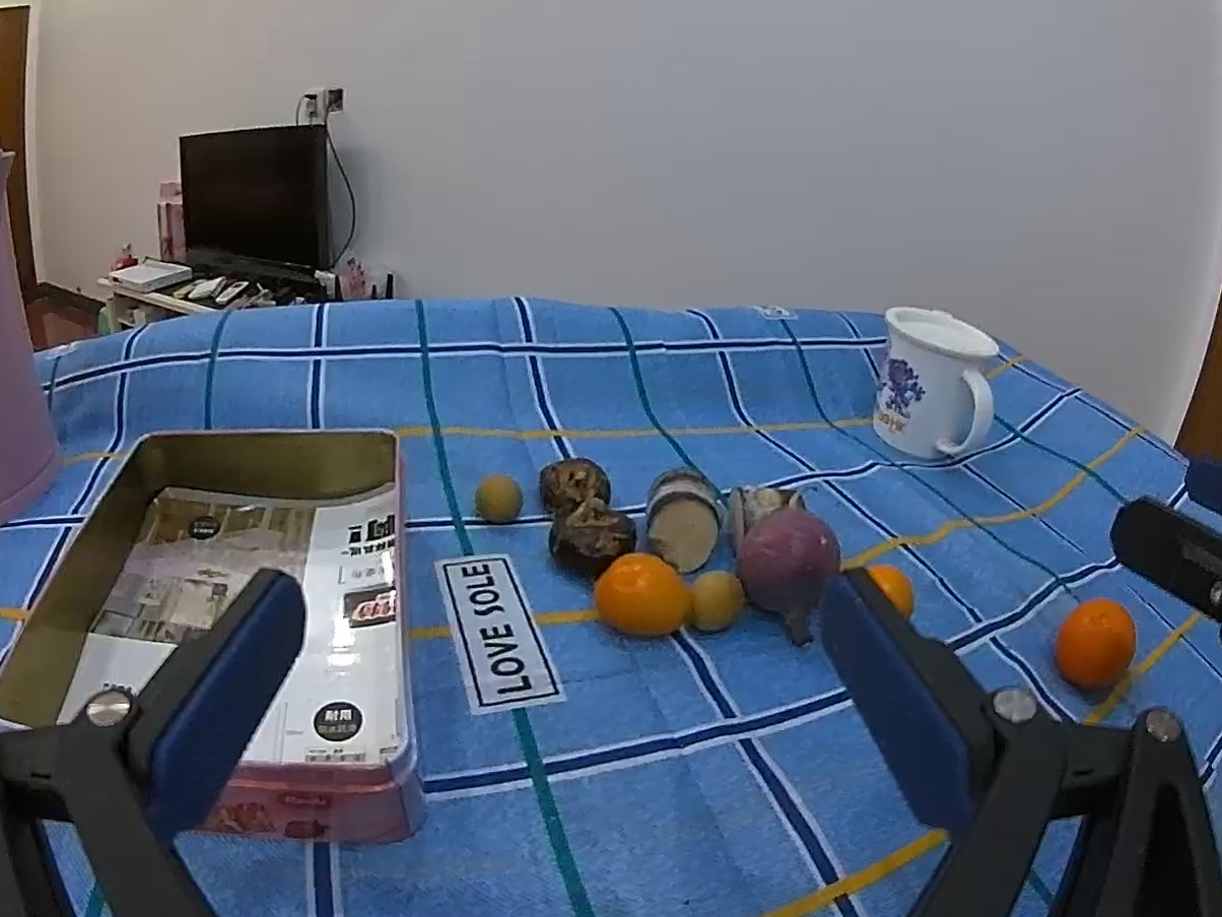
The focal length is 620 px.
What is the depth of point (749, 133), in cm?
124.4
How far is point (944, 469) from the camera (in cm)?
40.8
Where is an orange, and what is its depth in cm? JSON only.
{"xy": [641, 593], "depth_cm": 24.8}
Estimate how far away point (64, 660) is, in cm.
17.6
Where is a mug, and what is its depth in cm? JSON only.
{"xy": [935, 401], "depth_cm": 40.4}
